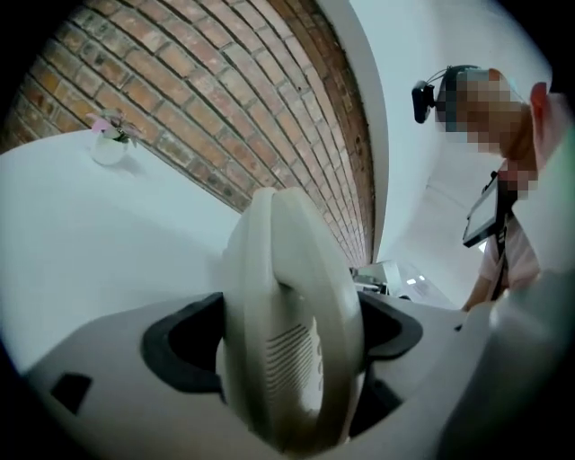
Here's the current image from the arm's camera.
the spot at pixel (219,134) depth estimate:
0.295 m.
more distant of the spot at pixel (195,249) / the spot at pixel (378,178):
The spot at pixel (378,178).
the spot at pixel (343,223) minus the spot at pixel (218,178) depth:
0.561 m.
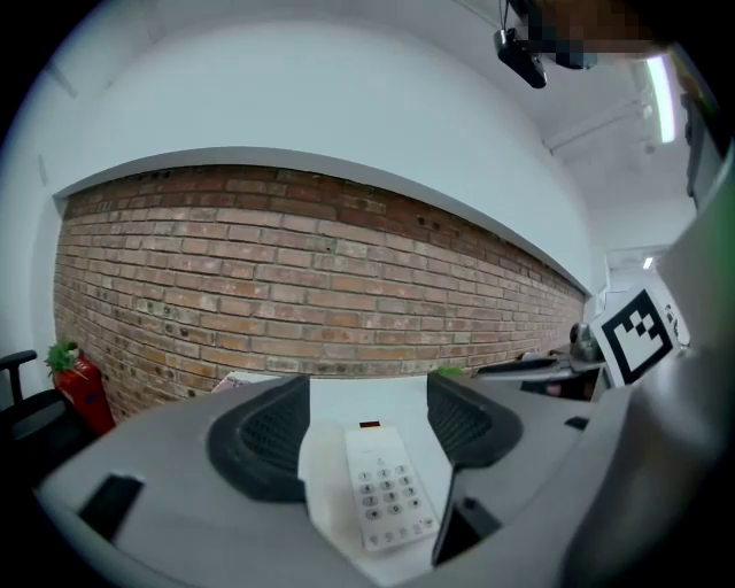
the spot at pixel (519,281) depth estimate:
0.846 m.
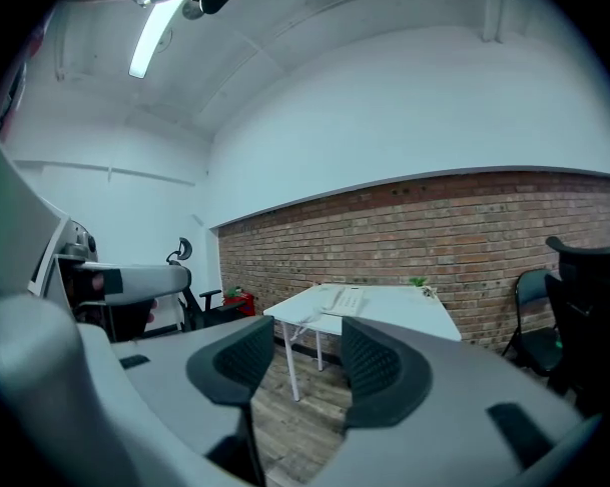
the spot at pixel (252,117) depth estimate:
1.495 m.
